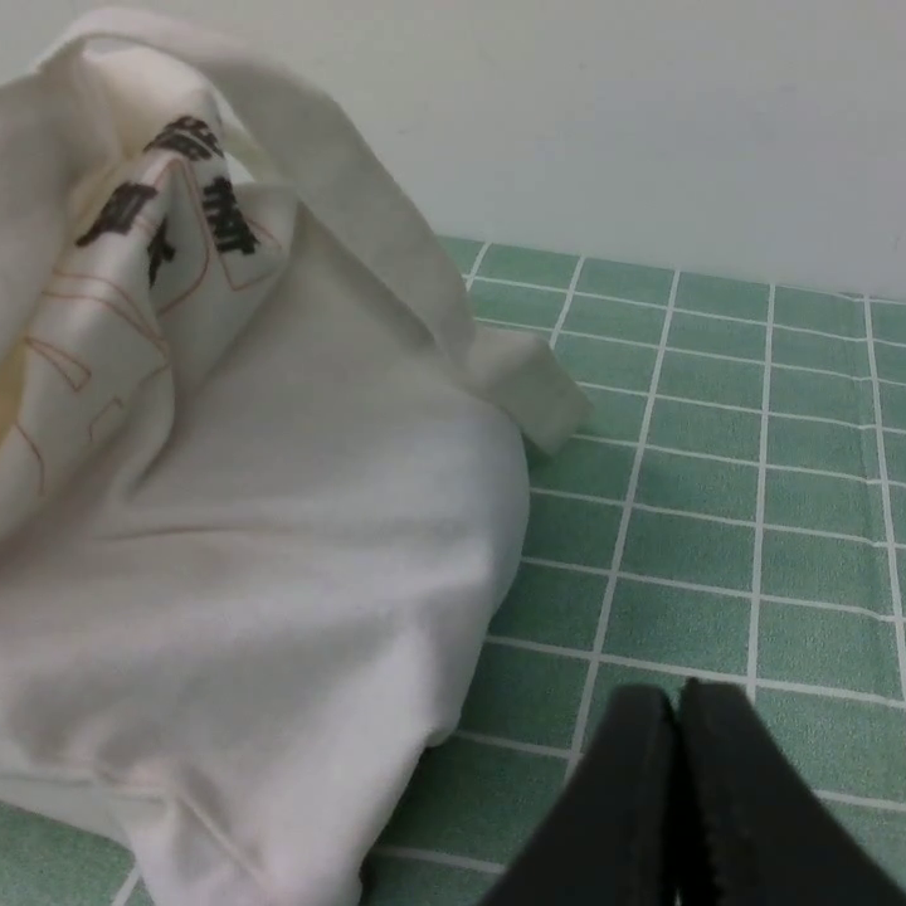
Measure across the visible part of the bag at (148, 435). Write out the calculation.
True size ≈ 18.4 cm
Opposite edges: (26, 807), (271, 66)
Size in the image = √((271 - 26)² + (807 - 66)²) = 780 px
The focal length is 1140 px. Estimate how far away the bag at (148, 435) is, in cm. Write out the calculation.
Depth = focal length × true size / size in the image = 1140 × 18.4 / 780 = 26.9 cm
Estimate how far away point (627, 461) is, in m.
0.428
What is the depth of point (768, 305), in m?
0.543
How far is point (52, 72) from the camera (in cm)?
24.0
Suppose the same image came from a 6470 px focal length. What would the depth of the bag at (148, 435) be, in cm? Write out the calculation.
Depth = focal length × true size / size in the image = 6470 × 18.4 / 780 = 152.6 cm
